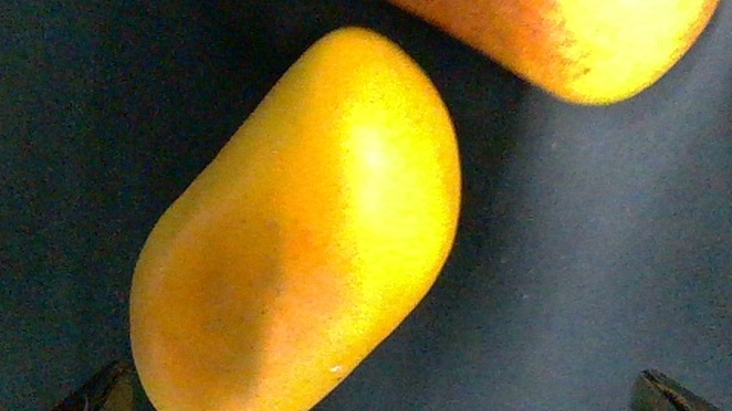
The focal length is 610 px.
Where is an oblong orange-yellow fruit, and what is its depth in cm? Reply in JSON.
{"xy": [297, 251], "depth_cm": 13.0}
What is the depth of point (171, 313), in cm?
14.7
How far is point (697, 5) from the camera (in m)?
0.108
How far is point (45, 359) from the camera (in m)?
0.239
